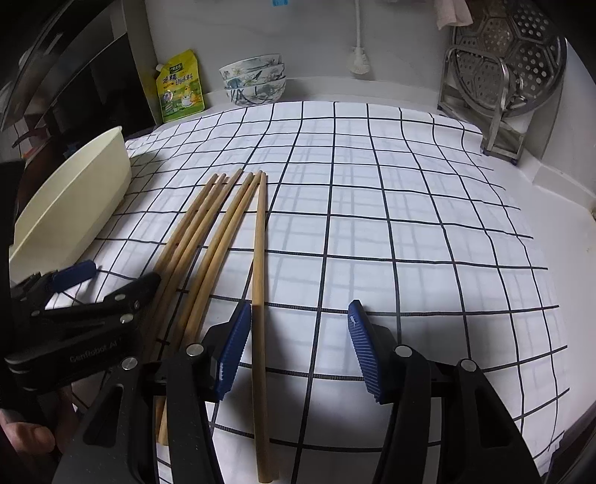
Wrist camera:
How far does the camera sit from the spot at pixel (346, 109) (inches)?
10.7 inches
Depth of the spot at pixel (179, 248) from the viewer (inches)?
6.4 inches
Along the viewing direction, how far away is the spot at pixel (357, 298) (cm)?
13.3 centimeters
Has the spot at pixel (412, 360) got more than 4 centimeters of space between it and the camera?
yes
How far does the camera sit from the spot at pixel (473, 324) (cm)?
10.9 centimeters
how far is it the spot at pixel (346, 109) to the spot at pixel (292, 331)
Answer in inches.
11.7 inches
